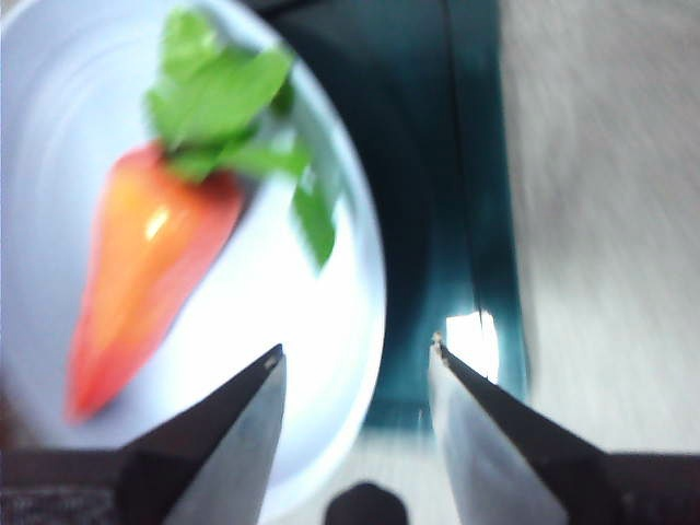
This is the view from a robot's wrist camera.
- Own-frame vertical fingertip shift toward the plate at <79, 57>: Up.
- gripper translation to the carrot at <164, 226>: Left 60 mm / up 27 mm / forward 40 mm.
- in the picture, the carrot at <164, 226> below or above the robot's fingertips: Above.
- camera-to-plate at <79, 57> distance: 183 mm.
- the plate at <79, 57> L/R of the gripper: Left.
